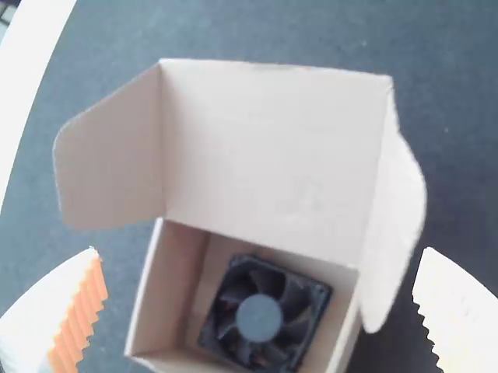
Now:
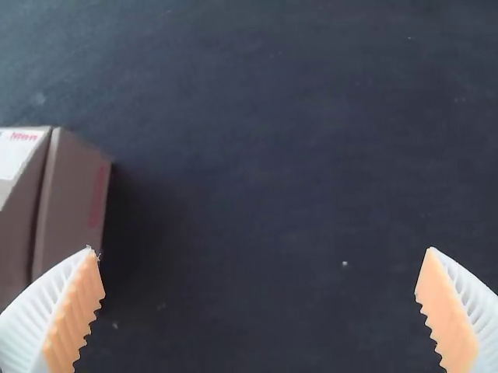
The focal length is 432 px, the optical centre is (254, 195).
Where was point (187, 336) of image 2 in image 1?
out of view
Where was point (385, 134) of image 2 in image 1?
out of view
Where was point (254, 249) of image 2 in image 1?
out of view
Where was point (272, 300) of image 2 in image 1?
out of view
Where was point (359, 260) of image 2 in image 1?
out of view
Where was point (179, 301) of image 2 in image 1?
out of view
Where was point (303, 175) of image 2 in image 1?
out of view
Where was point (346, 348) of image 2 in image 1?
out of view
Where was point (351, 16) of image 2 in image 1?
out of view
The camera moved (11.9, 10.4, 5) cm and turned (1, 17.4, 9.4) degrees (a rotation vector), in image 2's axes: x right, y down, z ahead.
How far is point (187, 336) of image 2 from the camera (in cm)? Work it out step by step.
Same point in image 1: out of view, so can't triangulate
Depth ≈ 29.7 cm
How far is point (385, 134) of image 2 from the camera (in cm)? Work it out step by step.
Same point in image 1: out of view, so can't triangulate
Depth ≈ 31.4 cm
